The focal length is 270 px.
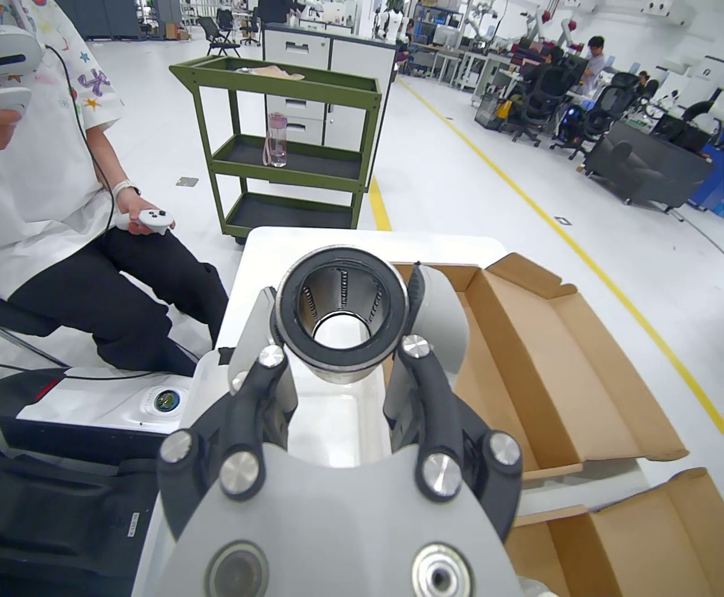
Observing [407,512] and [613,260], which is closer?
[407,512]

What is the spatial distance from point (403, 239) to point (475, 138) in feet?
10.73

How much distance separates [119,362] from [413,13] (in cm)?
587.6

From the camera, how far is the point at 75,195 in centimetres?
55.3

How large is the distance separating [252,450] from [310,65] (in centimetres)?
176.8

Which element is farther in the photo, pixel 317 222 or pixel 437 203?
pixel 437 203

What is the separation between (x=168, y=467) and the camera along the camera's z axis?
0.207ft

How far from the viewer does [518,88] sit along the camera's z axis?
2.91 m

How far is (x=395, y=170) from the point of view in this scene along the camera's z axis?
2244 mm

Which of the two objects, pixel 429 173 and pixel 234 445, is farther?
pixel 429 173

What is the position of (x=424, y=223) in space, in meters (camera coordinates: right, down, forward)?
(0.460, -0.411, 1.745)

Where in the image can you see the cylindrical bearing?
(339, 366)

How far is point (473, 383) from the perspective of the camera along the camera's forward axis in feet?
1.28

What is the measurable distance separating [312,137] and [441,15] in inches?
174.56

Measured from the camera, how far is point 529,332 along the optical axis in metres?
0.40

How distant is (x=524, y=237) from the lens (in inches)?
68.84

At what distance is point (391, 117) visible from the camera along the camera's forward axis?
10.547 ft

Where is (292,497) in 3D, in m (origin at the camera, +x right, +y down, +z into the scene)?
(-0.012, 0.043, 0.054)
